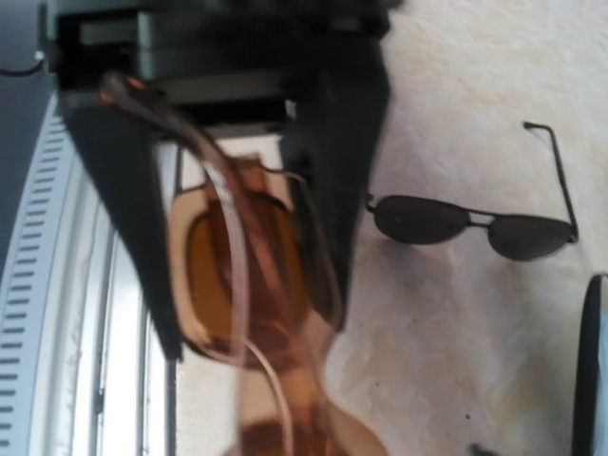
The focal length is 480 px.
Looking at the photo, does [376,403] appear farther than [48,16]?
Yes

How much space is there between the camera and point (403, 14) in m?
0.495

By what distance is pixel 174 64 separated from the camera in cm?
11.8

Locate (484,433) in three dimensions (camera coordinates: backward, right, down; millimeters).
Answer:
(-268, 112, 123)

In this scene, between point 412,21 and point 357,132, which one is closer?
point 357,132

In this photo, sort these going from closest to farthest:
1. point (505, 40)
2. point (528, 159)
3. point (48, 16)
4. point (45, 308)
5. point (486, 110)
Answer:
point (48, 16)
point (45, 308)
point (528, 159)
point (486, 110)
point (505, 40)

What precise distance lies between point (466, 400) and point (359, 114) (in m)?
0.220

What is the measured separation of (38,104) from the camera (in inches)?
16.57

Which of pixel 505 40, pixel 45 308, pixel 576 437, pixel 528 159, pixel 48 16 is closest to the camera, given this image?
pixel 48 16

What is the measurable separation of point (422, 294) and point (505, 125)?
7.39 inches

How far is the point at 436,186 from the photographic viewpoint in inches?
14.48

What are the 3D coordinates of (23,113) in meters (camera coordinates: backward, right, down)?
(-0.415, -0.261, -0.109)

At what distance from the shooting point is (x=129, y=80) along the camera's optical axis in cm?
11.6

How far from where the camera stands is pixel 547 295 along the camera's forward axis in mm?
316

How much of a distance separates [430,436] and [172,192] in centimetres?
24.9

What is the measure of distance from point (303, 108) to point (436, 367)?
0.697 feet

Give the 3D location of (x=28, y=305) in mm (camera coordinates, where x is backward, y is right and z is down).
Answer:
(-311, -190, 54)

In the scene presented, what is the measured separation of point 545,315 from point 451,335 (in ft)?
0.233

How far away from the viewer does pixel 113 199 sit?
11.8cm

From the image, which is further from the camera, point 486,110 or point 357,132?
point 486,110

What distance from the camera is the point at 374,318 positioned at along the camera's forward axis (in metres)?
0.310

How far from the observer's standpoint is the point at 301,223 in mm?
141

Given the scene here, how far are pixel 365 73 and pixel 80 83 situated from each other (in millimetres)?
76
